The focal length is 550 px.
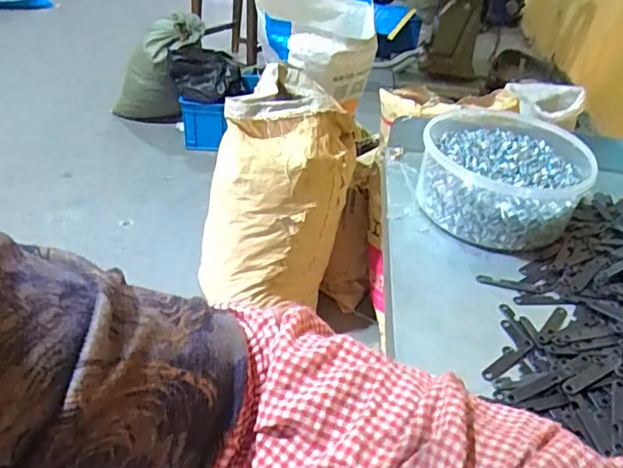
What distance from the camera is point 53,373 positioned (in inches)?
7.54

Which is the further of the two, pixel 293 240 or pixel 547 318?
pixel 293 240

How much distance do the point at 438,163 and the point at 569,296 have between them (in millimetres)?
159

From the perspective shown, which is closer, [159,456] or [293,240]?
[159,456]

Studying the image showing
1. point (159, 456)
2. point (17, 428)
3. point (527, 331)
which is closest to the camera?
point (17, 428)

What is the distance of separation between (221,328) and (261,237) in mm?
1016

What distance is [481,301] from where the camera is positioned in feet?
1.39

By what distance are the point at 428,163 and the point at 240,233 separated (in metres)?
0.83

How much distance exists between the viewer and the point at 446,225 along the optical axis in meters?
0.49

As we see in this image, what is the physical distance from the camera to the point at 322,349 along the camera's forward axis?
26.9cm

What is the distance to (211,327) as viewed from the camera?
259mm

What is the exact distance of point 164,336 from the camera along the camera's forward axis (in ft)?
0.77

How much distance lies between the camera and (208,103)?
87.24 inches

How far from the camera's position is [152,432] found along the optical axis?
8.61 inches

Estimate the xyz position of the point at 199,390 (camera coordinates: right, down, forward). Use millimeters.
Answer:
(-48, 67, 234)

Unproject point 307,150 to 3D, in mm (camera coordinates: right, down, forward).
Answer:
(-9, -188, 1235)

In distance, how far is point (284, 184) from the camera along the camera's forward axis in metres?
1.24

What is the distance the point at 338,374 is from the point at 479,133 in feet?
1.21

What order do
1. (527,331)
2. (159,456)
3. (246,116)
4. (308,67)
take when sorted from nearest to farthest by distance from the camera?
(159,456) < (527,331) < (246,116) < (308,67)

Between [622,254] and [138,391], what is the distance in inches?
16.98

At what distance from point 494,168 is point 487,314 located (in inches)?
5.88

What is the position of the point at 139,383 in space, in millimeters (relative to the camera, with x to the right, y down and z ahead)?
(-68, 59, 215)

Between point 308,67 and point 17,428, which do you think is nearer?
point 17,428
